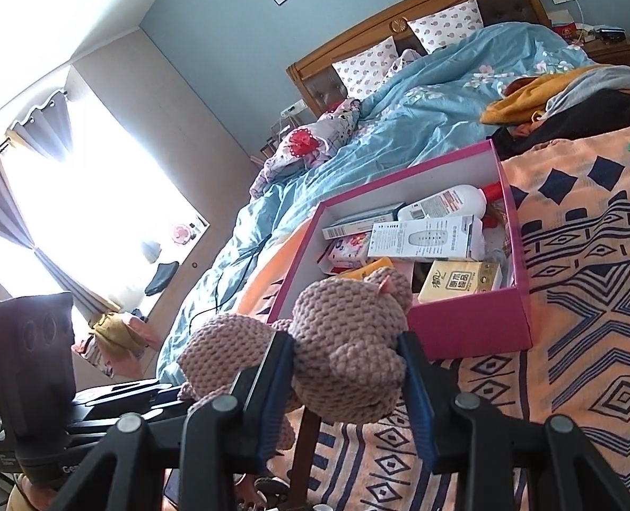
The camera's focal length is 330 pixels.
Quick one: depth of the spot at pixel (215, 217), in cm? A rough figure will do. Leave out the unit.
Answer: 265
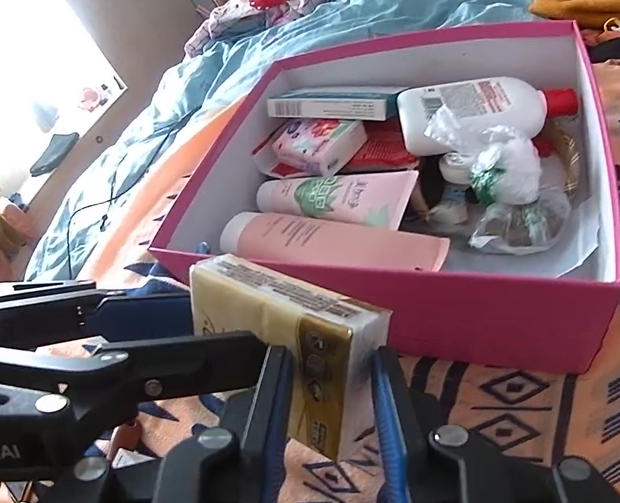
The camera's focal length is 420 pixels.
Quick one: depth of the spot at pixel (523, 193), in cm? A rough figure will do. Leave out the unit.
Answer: 23
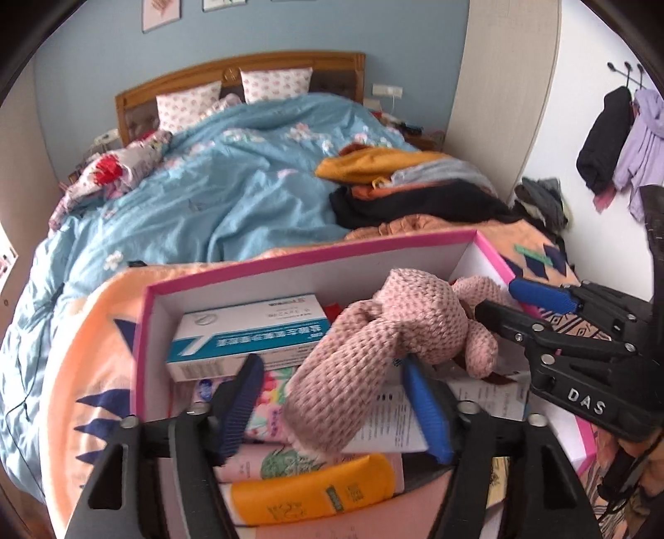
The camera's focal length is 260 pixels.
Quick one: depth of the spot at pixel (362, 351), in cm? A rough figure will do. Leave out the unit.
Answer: 11
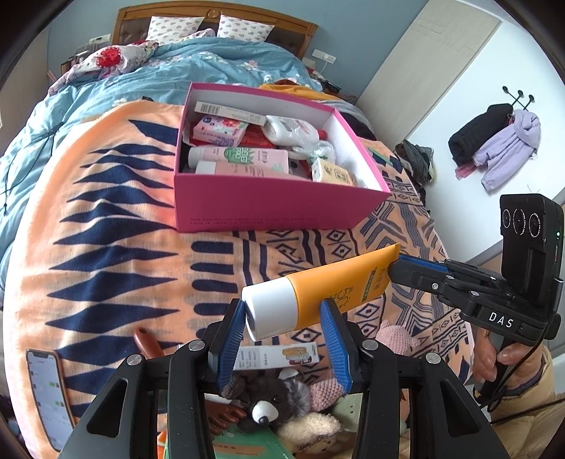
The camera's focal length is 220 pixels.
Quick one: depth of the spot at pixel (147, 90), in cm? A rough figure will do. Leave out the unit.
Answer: 44
